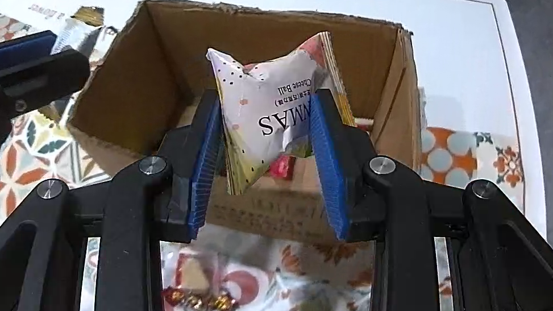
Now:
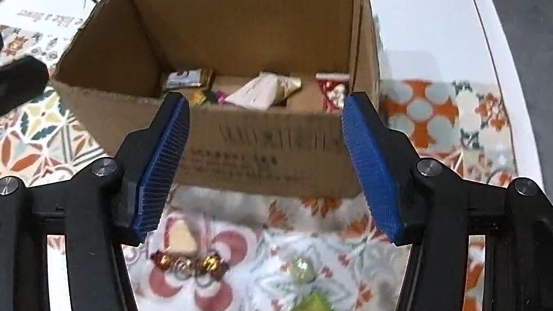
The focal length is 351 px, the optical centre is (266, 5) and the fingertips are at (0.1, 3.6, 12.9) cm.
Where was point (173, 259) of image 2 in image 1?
[183, 296]
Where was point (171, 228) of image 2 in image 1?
[183, 265]
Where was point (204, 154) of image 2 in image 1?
[223, 192]
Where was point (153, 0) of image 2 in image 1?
[177, 29]
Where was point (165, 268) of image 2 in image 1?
[175, 303]
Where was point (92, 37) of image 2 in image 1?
[111, 71]
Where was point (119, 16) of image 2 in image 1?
[140, 44]
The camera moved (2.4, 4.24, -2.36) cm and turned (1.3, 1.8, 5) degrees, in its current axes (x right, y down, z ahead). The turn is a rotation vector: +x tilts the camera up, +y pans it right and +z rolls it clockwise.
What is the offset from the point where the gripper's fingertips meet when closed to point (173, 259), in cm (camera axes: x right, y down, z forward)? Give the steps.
Match in image 1: (183, 296)
Lens distortion: too large to triangulate
Estimated depth ≈ 22.8 cm
Right of the camera ≈ -7.8 cm
Down from the camera ≈ 21.2 cm
Offset = (right, down, depth) − fingertips = (-7.8, 21.2, 22.8) − (0.1, 3.6, 12.9) = (-7.9, 17.6, 9.9) cm
Between the fingers? no
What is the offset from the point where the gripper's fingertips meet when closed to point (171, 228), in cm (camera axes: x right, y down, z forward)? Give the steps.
Match in image 1: (183, 265)
Lens distortion: too large to triangulate
Estimated depth ≈ 25.5 cm
Right of the camera ≈ -8.4 cm
Down from the camera ≈ 19.7 cm
Offset = (right, down, depth) − fingertips = (-8.4, 19.7, 25.5) − (0.1, 3.6, 12.9) = (-8.5, 16.1, 12.6) cm
Between the fingers? no
